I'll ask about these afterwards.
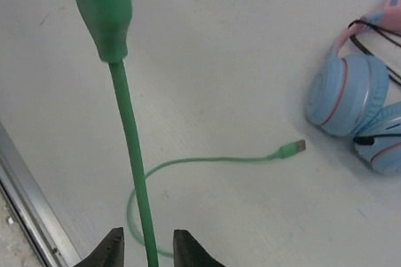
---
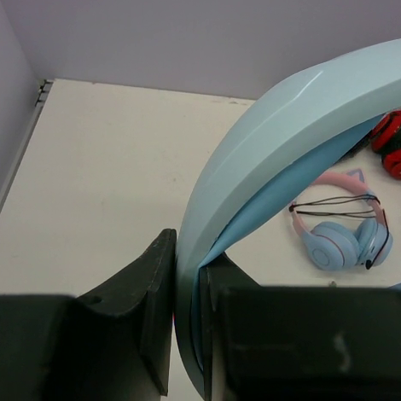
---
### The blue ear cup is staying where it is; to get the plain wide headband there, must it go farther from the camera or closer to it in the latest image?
farther

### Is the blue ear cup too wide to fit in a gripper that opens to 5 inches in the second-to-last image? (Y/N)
N

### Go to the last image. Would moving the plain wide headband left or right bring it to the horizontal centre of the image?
left

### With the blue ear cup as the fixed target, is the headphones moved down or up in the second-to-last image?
up

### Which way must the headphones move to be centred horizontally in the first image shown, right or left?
left

